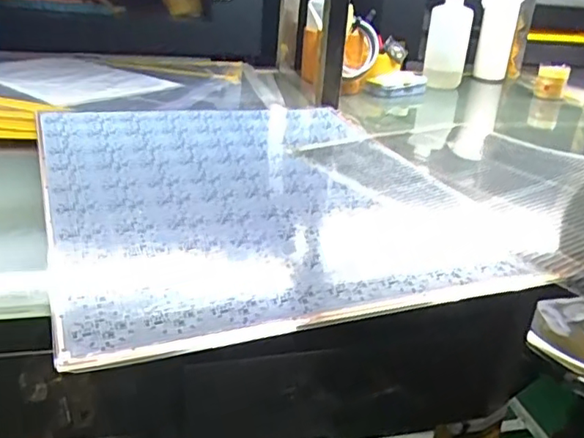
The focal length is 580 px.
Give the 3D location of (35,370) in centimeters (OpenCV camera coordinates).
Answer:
(-17.6, 10.4, 40.0)

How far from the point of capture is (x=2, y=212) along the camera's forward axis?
0.49 m

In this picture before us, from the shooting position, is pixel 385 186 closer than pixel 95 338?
No

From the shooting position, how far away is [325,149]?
0.69 metres

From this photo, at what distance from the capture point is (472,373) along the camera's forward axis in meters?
0.50

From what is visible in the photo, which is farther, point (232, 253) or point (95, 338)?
point (232, 253)

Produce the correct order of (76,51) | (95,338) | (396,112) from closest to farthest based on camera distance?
(95,338) → (396,112) → (76,51)

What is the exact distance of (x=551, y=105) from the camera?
109.6 centimetres

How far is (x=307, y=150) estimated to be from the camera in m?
0.69

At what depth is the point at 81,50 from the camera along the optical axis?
193.7 centimetres

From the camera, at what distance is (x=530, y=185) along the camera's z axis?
66.2 centimetres

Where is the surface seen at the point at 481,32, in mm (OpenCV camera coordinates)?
(383, -378, 1178)

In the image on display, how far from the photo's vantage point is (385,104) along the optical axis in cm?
101.3

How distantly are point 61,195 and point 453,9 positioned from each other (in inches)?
32.79

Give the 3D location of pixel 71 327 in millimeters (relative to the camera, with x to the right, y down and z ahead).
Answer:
(-131, 64, 347)

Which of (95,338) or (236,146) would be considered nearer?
(95,338)

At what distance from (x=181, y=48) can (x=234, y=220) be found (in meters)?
1.65

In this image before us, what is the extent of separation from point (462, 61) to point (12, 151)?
83.2 centimetres

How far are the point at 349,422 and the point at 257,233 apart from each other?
17.0cm

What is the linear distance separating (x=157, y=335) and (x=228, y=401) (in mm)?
104

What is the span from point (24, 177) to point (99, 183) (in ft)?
0.29

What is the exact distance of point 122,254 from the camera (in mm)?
477

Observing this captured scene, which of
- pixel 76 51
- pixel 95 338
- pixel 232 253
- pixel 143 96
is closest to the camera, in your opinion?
pixel 95 338
